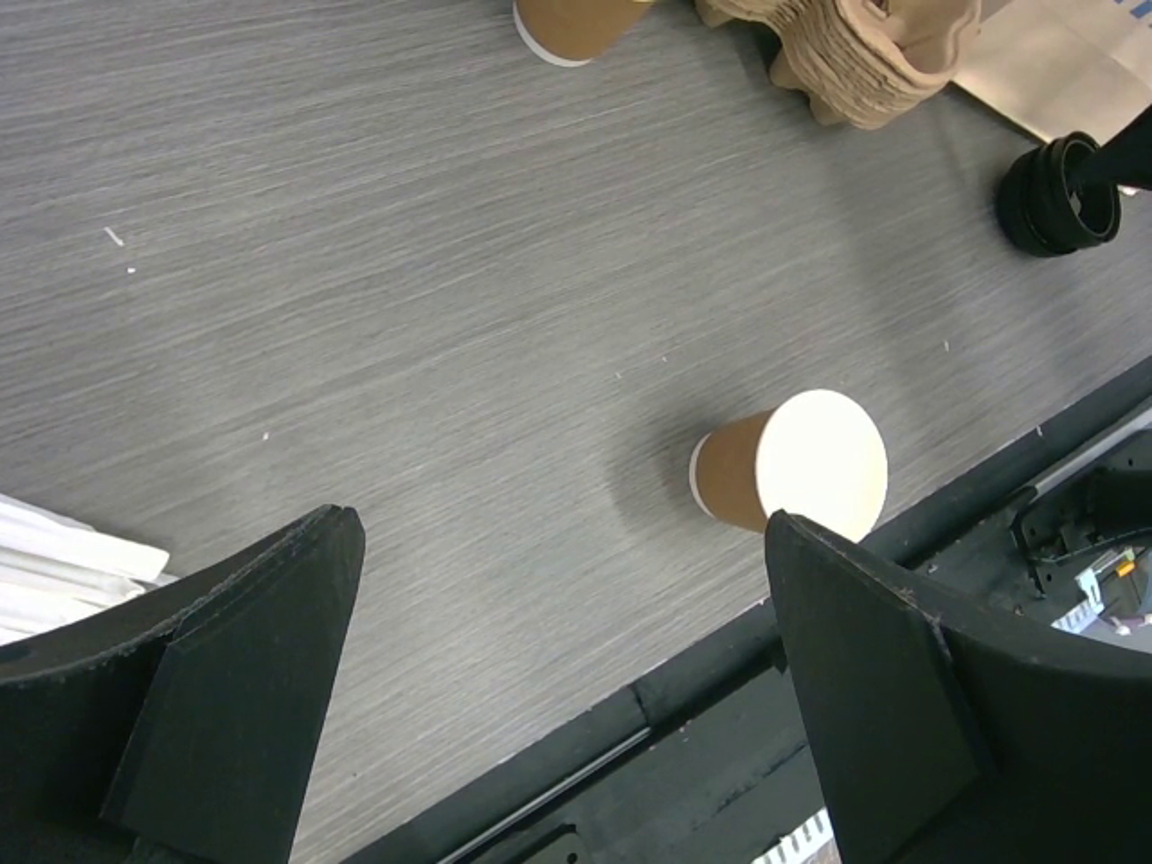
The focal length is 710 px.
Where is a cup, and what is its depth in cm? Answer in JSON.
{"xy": [805, 458], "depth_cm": 37.4}
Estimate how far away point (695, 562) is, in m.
0.450
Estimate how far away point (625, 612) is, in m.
0.429
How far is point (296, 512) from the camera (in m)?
0.363
